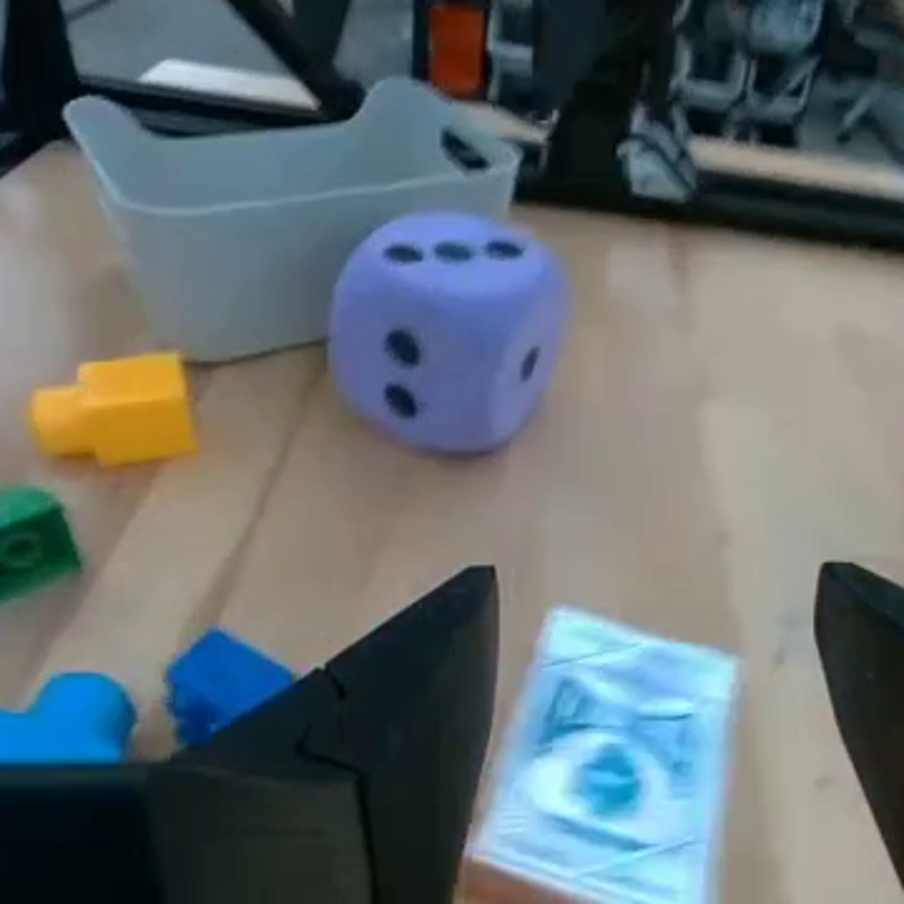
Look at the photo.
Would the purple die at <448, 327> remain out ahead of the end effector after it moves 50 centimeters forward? nope
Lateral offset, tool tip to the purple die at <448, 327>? 6.1 centimeters left
